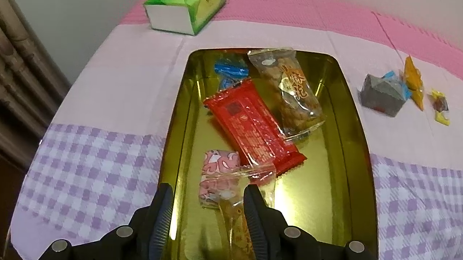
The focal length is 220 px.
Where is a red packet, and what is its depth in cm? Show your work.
Position in the image: (253, 127)
Opposite edges: (224, 89), (283, 173)
Size in the image = sqrt((283 - 224)^2 + (173 - 89)^2) = 103 px
Real size: about 11.0 cm
Depth = focal length * real size / size in the image = 220 * 11.0 / 103 = 23.5 cm
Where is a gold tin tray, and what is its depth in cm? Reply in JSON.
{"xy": [356, 162], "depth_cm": 18.1}
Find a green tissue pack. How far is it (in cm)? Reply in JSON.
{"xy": [188, 4], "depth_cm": 30.9}
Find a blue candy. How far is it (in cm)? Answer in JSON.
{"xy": [231, 69], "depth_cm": 27.0}
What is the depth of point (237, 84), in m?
0.252
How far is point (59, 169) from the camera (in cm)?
24.6
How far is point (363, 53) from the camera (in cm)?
29.6
